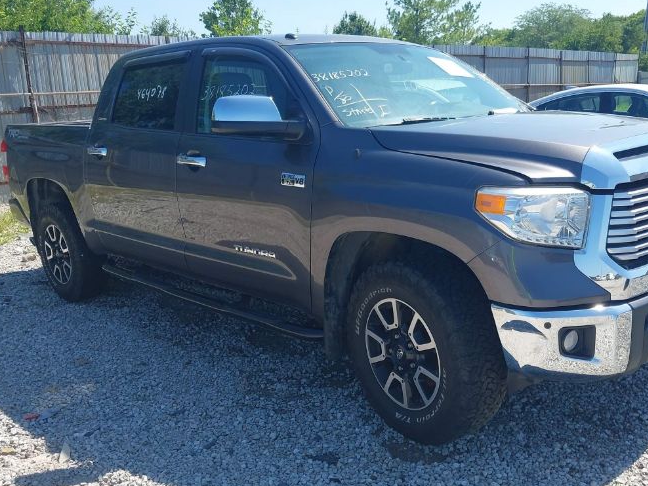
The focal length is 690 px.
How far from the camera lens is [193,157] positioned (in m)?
4.28

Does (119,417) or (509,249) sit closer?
(509,249)

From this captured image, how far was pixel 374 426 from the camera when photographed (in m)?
3.63

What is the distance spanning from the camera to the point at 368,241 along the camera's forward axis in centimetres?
342

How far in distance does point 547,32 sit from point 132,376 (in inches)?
2916

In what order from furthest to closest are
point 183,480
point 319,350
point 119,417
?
point 319,350 > point 119,417 > point 183,480

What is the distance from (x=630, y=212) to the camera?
9.14 feet

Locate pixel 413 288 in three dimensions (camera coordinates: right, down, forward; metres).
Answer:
(0.41, 0.21, 3.10)

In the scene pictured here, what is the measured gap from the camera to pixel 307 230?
11.8ft

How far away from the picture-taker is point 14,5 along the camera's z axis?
20.0 metres

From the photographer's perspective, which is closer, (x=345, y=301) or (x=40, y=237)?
(x=345, y=301)

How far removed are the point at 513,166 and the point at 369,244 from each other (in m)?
0.89

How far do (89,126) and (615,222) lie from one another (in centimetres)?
419

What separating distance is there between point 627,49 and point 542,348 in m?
62.7

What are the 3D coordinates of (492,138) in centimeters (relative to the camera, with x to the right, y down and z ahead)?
(76, -47, 307)

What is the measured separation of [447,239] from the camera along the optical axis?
2944 millimetres

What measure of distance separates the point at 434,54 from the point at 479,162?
6.11 ft

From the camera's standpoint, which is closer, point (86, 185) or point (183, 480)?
point (183, 480)

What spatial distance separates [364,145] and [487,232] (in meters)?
0.86

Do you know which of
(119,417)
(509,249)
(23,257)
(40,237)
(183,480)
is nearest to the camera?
(509,249)

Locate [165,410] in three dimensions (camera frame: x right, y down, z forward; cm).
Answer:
(-90, 95, 398)

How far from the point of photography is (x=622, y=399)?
364 cm

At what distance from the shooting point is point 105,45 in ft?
38.5
